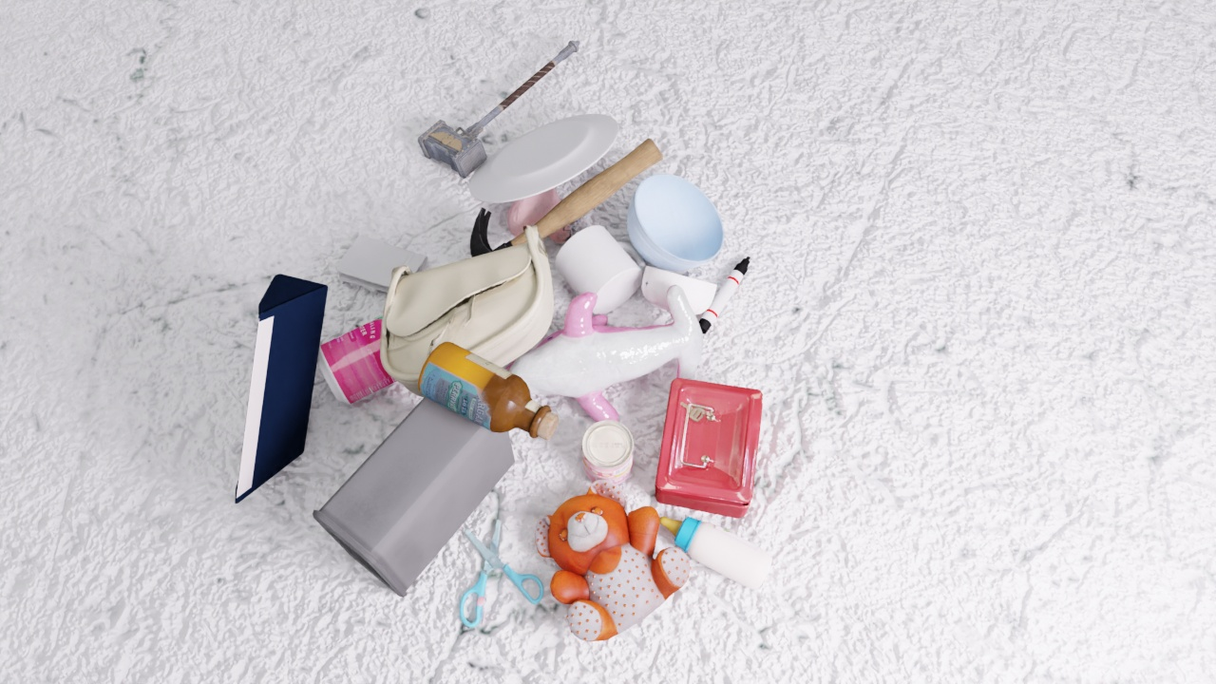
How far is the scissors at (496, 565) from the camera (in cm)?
108.6
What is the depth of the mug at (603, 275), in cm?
124.4
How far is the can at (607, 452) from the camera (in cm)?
112.1
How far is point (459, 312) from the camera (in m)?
1.018
